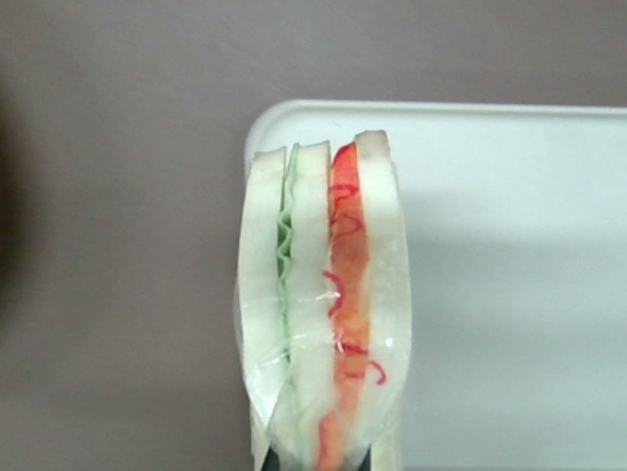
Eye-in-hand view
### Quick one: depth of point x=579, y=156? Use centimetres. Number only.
33.8

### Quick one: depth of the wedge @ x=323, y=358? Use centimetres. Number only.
14.4

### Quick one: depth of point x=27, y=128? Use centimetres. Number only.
36.7

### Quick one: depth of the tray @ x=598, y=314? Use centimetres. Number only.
35.3

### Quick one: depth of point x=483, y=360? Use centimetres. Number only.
36.6

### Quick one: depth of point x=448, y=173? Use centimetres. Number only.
34.7

